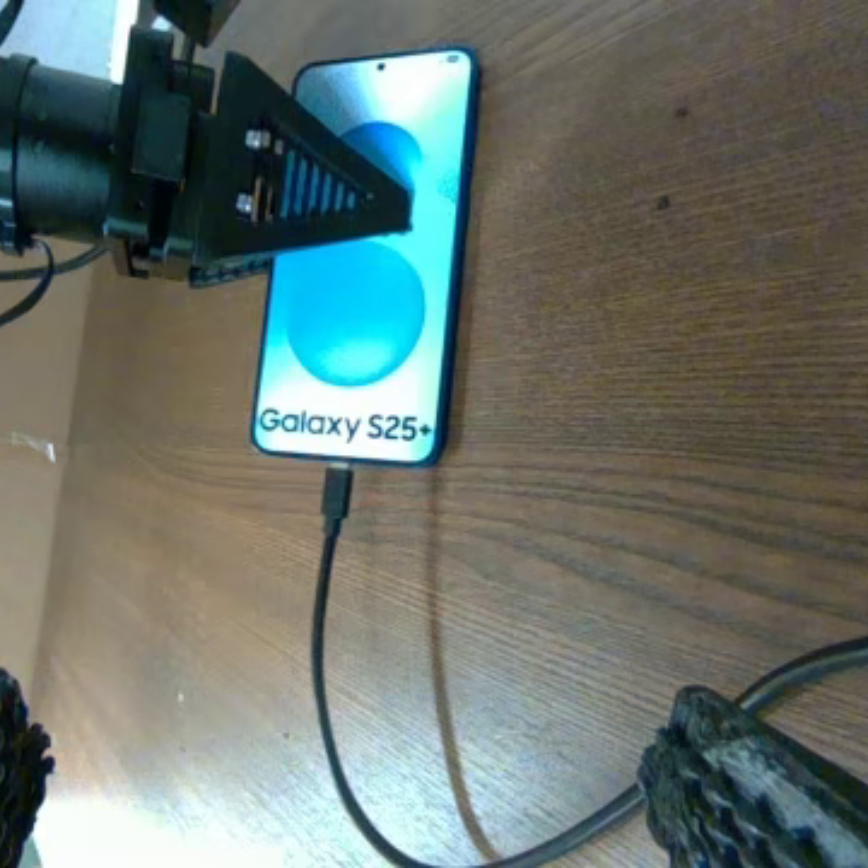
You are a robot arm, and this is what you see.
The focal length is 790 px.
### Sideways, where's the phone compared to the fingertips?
left by 2 millimeters

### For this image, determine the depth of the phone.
298 millimeters

